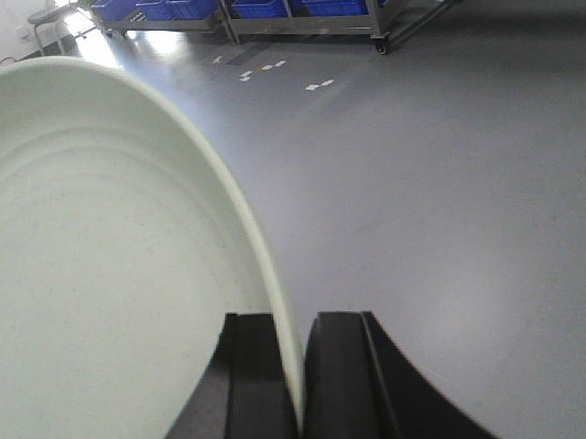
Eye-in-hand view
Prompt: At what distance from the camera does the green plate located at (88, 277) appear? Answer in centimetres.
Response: Estimated at 18 cm.

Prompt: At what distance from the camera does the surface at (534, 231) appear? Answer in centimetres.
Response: Estimated at 140 cm.

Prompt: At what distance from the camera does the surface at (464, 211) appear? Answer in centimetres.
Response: Estimated at 155 cm.

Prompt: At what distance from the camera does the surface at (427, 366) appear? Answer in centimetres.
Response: Estimated at 120 cm.

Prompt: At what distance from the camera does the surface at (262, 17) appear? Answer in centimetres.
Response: Estimated at 331 cm.

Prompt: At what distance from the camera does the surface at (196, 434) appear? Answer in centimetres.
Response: Estimated at 8 cm.

